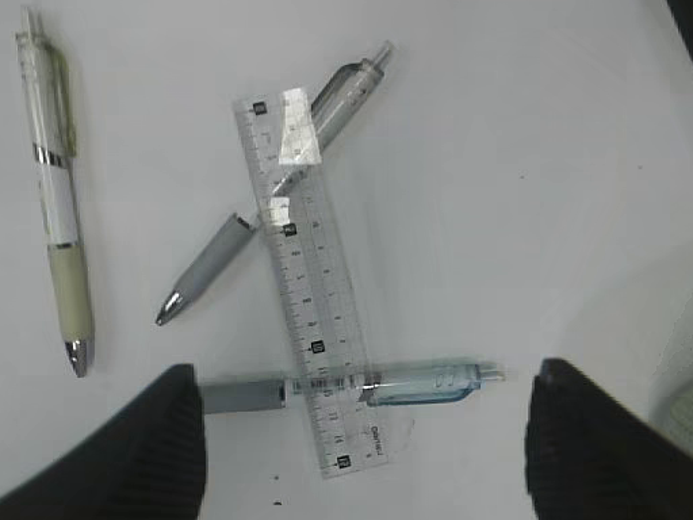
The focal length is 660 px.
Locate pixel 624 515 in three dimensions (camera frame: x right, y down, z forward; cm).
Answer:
(3.4, 3.1, 8.1)

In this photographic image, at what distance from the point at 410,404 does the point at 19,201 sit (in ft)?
0.60

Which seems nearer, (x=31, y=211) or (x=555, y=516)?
(x=555, y=516)

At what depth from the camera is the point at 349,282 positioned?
283mm

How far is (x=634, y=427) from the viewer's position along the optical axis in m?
0.09

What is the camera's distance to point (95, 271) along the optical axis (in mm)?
280

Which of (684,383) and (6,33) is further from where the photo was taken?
(684,383)

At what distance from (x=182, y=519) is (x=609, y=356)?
0.23 meters

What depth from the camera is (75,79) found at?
27.2 cm

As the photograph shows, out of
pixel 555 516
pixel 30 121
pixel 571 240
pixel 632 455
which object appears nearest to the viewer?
pixel 632 455

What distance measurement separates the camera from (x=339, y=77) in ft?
0.89

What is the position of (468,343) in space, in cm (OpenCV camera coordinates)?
(5.4, 3.6, 29.0)

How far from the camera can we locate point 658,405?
297 millimetres

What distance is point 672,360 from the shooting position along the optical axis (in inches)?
11.62

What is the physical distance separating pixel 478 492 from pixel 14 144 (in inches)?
9.64

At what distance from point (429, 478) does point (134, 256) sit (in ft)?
0.52

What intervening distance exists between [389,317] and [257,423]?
7.2 centimetres

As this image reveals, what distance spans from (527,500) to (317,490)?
0.09 meters

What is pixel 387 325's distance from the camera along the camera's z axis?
0.29m

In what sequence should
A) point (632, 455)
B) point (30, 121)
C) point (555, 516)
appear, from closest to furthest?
point (632, 455) < point (555, 516) < point (30, 121)

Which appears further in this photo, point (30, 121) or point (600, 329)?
point (600, 329)

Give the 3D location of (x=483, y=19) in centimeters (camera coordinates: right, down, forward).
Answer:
(5.8, -10.1, 27.7)

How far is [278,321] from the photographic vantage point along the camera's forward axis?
0.936ft
